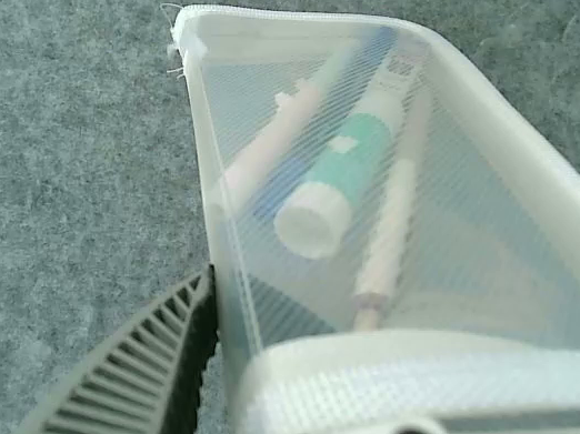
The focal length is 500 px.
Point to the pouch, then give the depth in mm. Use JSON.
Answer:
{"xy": [451, 124], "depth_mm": 207}

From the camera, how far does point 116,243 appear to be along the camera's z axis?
9.10 inches

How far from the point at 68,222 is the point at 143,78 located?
7.6cm

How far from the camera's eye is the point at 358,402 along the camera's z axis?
0.077 m

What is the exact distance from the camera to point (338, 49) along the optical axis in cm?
21.6

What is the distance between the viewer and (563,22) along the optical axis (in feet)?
0.814

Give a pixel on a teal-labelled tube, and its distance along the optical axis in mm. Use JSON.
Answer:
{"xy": [346, 174], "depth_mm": 188}

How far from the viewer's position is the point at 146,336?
0.095 metres

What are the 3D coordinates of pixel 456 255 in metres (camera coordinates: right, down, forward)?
(0.059, 0.014, 0.180)

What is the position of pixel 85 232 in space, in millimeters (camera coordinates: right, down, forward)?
(-95, 7, 230)

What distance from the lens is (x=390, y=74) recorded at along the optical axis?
21.3 centimetres

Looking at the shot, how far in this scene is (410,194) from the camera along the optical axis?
0.191m

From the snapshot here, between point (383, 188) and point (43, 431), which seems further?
point (383, 188)

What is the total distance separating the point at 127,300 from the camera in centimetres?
23.1

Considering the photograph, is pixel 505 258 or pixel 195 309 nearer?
pixel 195 309

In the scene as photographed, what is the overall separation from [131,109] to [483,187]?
158 mm

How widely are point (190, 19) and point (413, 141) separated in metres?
0.116

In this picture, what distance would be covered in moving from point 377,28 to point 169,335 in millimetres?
184

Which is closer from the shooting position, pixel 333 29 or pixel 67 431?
pixel 67 431

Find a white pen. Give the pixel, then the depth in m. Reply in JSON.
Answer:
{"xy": [273, 141], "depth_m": 0.193}

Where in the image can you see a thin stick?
(390, 236)
